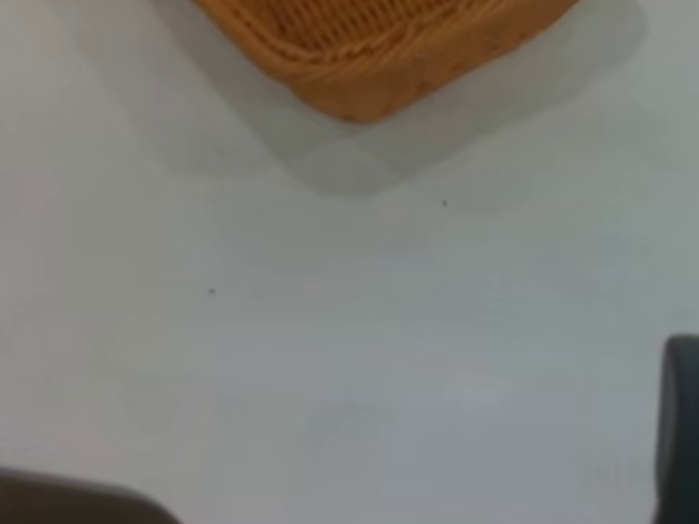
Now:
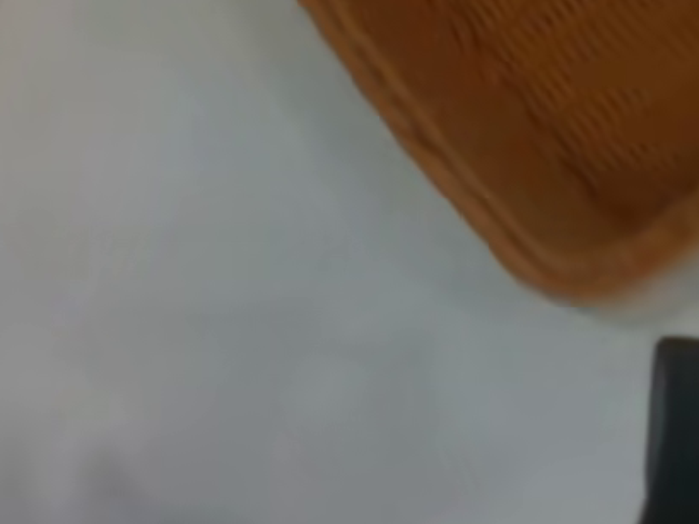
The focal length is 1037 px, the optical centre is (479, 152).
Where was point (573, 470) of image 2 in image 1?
[291, 311]
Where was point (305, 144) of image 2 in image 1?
[64, 45]
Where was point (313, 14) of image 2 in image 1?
out of view
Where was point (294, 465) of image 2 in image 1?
[11, 313]
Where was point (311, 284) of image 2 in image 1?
[53, 158]
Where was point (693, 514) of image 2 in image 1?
on the gripper
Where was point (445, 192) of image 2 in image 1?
[209, 8]
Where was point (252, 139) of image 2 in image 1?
[10, 38]
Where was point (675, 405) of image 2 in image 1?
on the gripper
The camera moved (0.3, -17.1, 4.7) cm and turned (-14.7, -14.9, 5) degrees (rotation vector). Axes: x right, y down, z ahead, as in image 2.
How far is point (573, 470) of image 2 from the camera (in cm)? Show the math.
In image 1: (291, 311)
Lens distortion: small
With the camera's turn undone = (291, 311) rotated by (14.7, 14.9, -5) degrees = (567, 46)
Parallax in y = 46 − 470 = -424 px
Pixels from centre = 46 − 152 = -106 px
Depth = (focal length × move down − pixels from centre × move ahead) ÷ parallax = (1037 × (-17.1) − (-106) × 4.7) ÷ (-424) = (-17732.7 − (-498.2)) ÷ (-424) = -17234.5 ÷ (-424) = 40.6 cm
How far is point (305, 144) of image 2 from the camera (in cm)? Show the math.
In image 1: (64, 45)
Lens distortion: small
With the camera's turn undone = (64, 45) rotated by (14.7, 14.9, -5) degrees = (321, -196)
Parallax in y = -196 − 144 = -340 px
Pixels from centre = -196 − 152 = -348 px
Depth = (focal length × move down − pixels from centre × move ahead) ÷ parallax = (1037 × (-17.1) − (-348) × 4.7) ÷ (-340) = (-17732.7 − (-1635.6)) ÷ (-340) = -16097.1 ÷ (-340) = 47.3 cm
